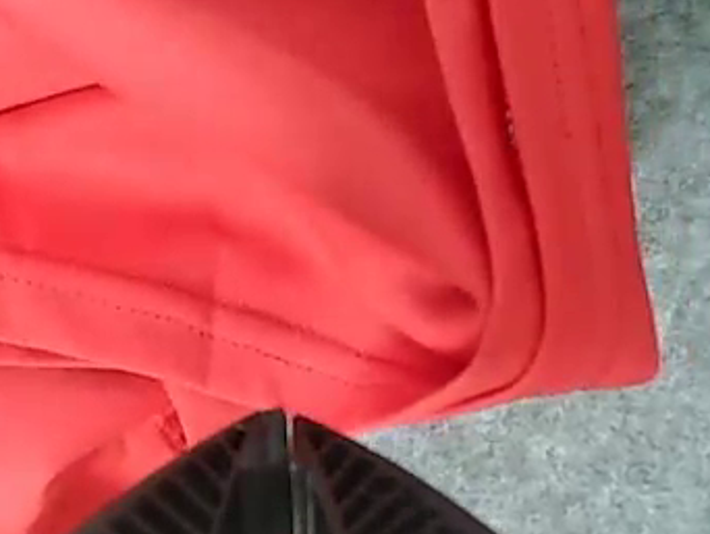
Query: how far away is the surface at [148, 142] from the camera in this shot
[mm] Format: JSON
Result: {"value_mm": 174}
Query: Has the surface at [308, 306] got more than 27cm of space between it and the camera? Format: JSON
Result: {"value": false}
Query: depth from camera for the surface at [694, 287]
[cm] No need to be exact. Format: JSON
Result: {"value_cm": 21}
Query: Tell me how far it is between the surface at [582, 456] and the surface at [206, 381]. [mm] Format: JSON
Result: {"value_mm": 102}
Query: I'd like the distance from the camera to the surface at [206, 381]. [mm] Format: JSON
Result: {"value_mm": 173}
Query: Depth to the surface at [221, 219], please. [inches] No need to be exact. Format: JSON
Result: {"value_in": 7}
